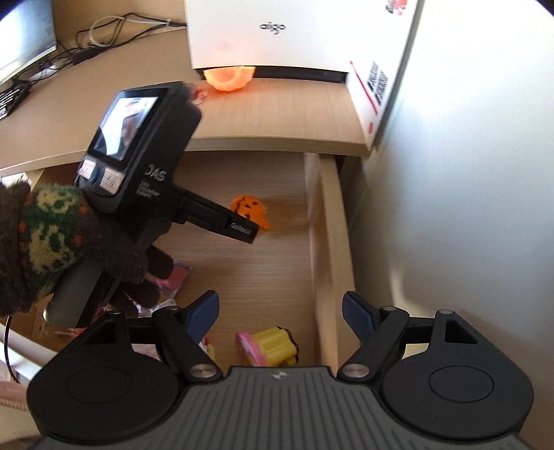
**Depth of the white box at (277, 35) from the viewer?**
24.3 cm.

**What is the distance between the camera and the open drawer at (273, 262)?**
28.4 cm.

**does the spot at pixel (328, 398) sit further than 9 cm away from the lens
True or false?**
False.

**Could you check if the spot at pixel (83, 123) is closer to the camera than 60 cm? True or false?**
True.

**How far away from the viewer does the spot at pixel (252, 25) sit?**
22.9 cm.

